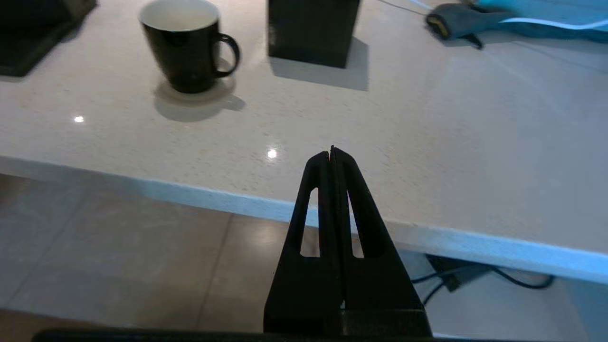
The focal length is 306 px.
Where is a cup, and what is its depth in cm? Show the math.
Location: (186, 43)
Endpoints: (155, 59), (219, 22)
Size in pixels = √((219 − 155)² + (59 − 22)²) = 74 px
Physical size ≈ 9.1 cm
Depth = focal length × physical size ÷ size in pixels = 306 × 9.1 ÷ 74 = 37.6 cm
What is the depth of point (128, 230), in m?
1.225
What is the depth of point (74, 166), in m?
0.320
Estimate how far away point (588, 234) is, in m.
0.326
